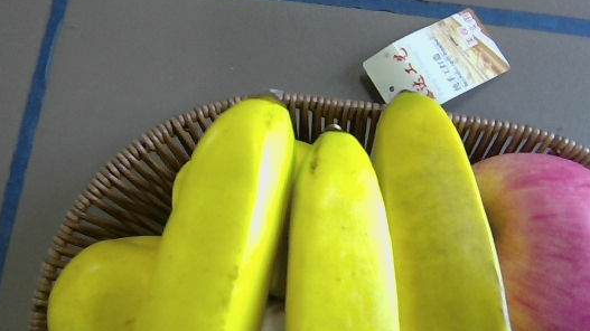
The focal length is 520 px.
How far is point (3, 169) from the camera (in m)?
0.294
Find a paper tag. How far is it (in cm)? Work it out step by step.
Position in the image: (446, 58)
Edges: (380, 92), (489, 37)
Size in the image = sqrt((489 - 380)^2 + (92 - 37)^2) = 122 px
Real size: about 7.1 cm
Distance from the camera = focal length * real size / size in the image = 520 * 7.1 / 122 = 30.3 cm
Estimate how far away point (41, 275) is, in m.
0.240
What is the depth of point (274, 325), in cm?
17.4
